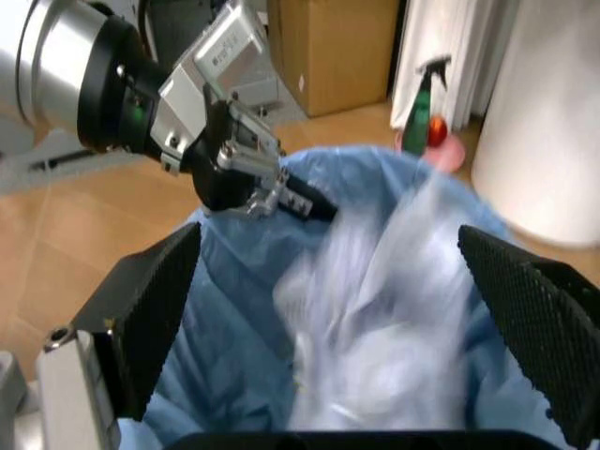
The camera's distance to the point at (378, 66) comes out to 1126 mm.
The point at (595, 245) lies at a distance from the point at (395, 82) of about 690 mm.
The point at (395, 82) sits 1121 mm from the camera.
Between the point at (511, 209) and the point at (278, 112), the more distant from the lens is the point at (278, 112).
The point at (595, 245) has a depth from the camera of 734 mm.
The point at (26, 60) is at a depth of 162 mm.
Taking depth into account, the point at (278, 112) and the point at (26, 60) are 1024 mm apart.
Seen from the camera, the point at (22, 49) lies at a depth of 161 mm.
